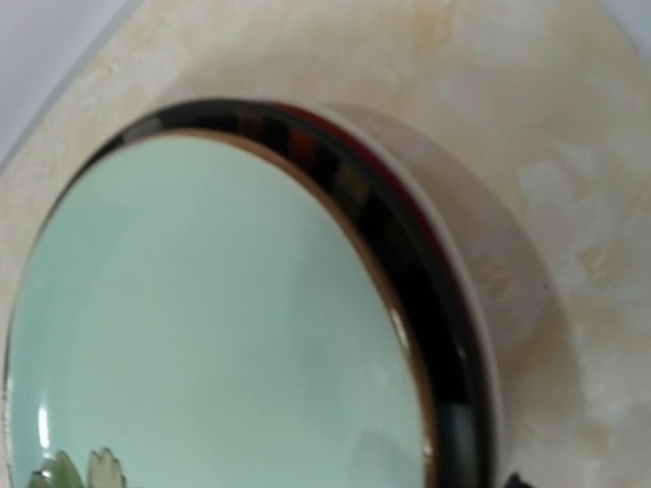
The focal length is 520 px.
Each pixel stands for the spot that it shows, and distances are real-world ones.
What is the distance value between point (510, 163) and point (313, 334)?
76 millimetres

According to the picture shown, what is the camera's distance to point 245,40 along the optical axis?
215 millimetres

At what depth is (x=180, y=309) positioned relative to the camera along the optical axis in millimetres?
174

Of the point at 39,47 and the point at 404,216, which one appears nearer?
the point at 404,216

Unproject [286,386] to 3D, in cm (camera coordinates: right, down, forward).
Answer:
(-1.0, 4.1, 14.5)

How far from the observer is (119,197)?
184 mm

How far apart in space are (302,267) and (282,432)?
49 millimetres

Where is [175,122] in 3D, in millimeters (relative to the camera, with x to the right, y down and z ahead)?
(-49, -41, 169)

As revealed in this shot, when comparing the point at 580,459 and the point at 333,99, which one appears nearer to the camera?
the point at 580,459

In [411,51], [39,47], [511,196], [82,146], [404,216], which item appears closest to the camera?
[404,216]

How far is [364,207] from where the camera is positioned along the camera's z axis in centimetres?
12.7

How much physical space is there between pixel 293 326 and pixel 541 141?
8.9 centimetres

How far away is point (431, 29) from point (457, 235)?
7.1 centimetres

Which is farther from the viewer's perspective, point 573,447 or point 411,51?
point 411,51

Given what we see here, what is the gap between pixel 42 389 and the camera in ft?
0.68

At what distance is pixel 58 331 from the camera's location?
20.8 cm

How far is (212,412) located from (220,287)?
1.61 inches

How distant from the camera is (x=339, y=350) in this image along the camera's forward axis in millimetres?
132

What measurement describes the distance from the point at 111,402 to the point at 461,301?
145 mm

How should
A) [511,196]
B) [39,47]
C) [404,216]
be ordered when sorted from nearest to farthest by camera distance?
[404,216]
[511,196]
[39,47]

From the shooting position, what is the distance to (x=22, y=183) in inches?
12.45

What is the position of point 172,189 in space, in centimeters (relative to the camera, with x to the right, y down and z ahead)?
(-4.9, -1.8, 16.9)

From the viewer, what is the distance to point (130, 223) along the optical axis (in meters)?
0.19
